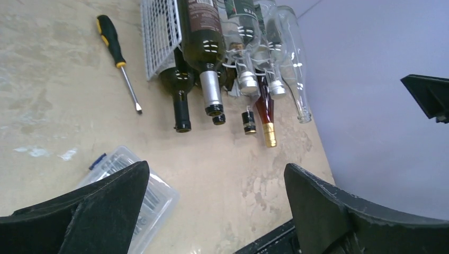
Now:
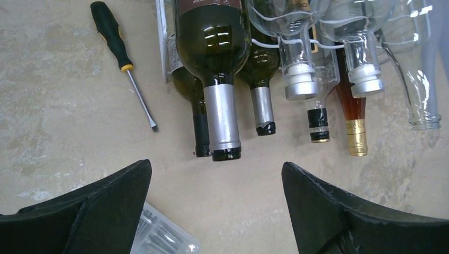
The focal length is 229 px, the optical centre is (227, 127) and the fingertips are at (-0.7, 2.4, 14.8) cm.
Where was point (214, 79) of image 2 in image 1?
[207, 68]
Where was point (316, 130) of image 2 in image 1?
[247, 125]
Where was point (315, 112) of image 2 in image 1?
[246, 114]
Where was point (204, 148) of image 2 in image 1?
[183, 123]
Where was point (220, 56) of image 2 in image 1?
[211, 56]
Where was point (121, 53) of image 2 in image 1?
[118, 53]
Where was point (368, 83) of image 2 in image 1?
[278, 89]
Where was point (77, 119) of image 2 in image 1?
[76, 95]
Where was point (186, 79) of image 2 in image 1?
[171, 77]
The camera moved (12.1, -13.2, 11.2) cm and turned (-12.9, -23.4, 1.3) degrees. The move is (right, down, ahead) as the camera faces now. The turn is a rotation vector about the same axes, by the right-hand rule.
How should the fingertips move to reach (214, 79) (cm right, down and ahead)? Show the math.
In image 1: (207, 68)
Lens distortion: small
Without the rotation = (207, 68) rotated by (12.9, 23.4, -1.3) degrees = (304, 2)
Disparity in x = 304 - 214 = 90 px
Pixels from centre = 304 - 227 = 77 px
Depth = (focal length * move right - pixels from centre * move ahead) / disparity = (229 * 12.1 - 77 * 11.2) / 90 = (2770.9 - 862.4) / 90 = 1908.5 / 90 = 21.2 cm
Right of the camera = (x - centre x) * depth / focal length = (214 - 227) * 21.2 / 229 = -1.2 cm
Down from the camera = (y - centre y) * depth / focal length = (79 - 127) * 21.2 / 229 = -4.4 cm
From the fingertips = (right, down, depth) - fingertips = (-1.2, -4.4, 21.2) - (-0.7, 2.4, 14.8) = (-0.5, -6.8, 6.4) cm
Is that point where the fingertips would close? no
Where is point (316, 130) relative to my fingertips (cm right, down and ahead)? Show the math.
In image 1: (247, 125)
Lens distortion: small
Without the rotation = (247, 125) rotated by (12.9, 23.4, -1.3) degrees = (353, 66)
Disparity in y = 66 - 130 = -64 px
Pixels from centre = 66 - 127 = -61 px
Depth = (focal length * move down - pixels from centre * move ahead) / disparity = (229 * (-13.2) - (-61) * 11.2) / (-64) = (-3022.8 - (-683.2)) / (-64) = -2339.6 / (-64) = 36.6 cm
Right of the camera = (x - centre x) * depth / focal length = (316 - 227) * 36.6 / 229 = 14.2 cm
Down from the camera = (y - centre y) * depth / focal length = (130 - 127) * 36.6 / 229 = 0.5 cm
From the fingertips = (right, down, depth) - fingertips = (14.2, 0.5, 36.6) - (-0.7, 2.4, 14.8) = (14.9, -1.9, 21.8) cm
Is that point where the fingertips would close? no
